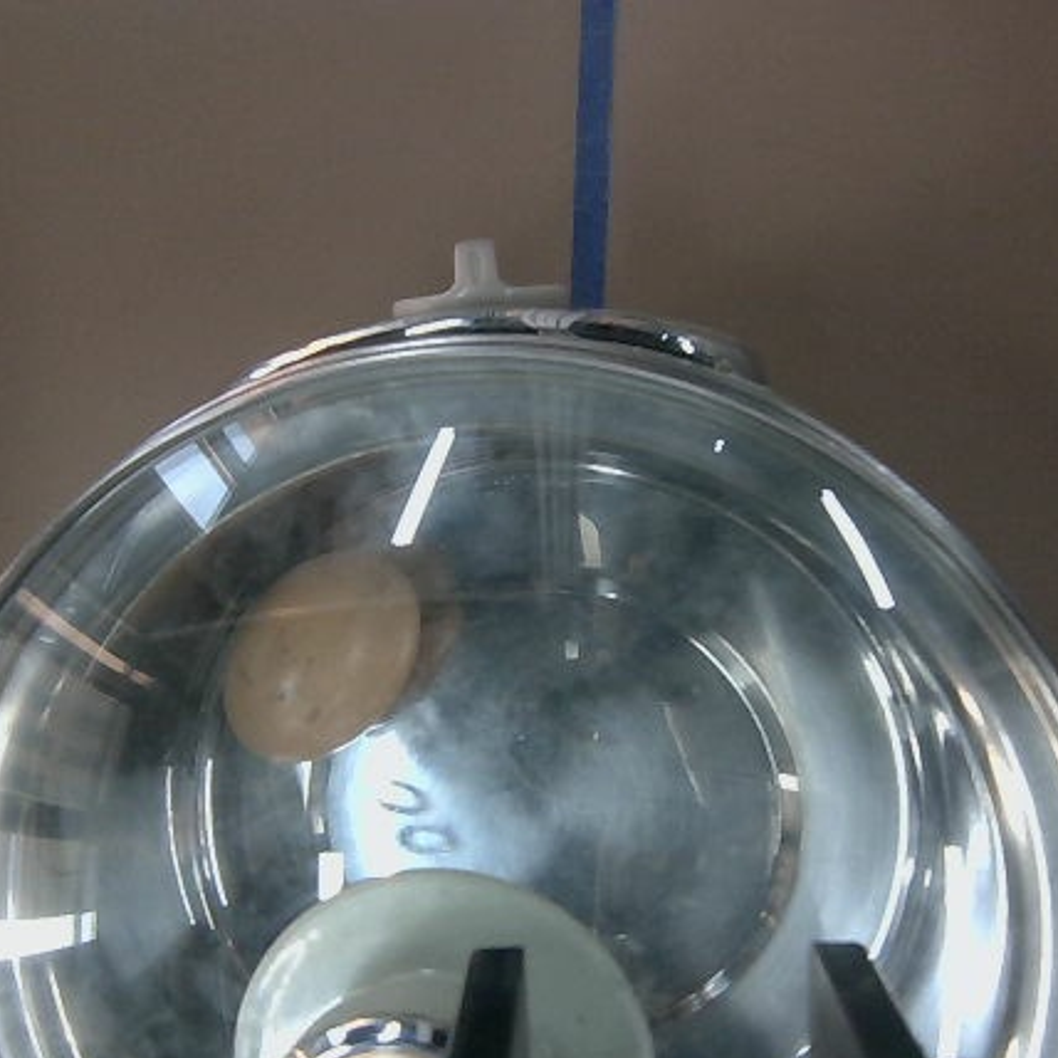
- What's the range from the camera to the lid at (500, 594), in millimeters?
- 294 mm.
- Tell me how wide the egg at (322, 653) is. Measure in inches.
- 2.2 in.
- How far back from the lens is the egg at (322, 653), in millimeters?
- 274 mm.
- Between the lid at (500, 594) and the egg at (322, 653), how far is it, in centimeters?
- 4.8 cm.
